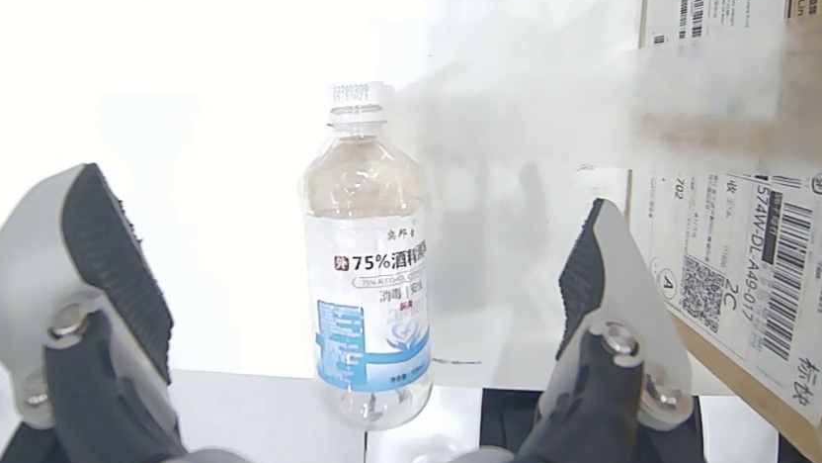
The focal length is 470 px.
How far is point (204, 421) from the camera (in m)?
1.01
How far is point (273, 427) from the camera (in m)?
1.00
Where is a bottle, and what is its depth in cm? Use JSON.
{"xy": [365, 192], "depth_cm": 21.5}
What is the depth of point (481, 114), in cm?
27.3
